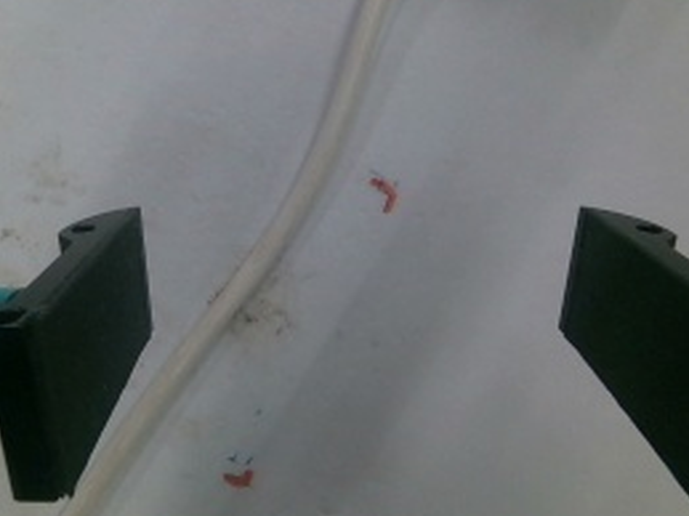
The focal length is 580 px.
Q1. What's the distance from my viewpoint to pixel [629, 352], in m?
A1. 0.096 meters

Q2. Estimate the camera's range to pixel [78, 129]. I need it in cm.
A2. 17.8 centimeters

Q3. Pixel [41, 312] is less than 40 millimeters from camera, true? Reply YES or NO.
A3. NO

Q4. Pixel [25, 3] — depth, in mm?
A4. 178 millimeters

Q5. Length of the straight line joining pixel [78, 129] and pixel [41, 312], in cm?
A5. 12.7 centimeters

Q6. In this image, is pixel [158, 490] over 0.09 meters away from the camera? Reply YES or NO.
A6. YES

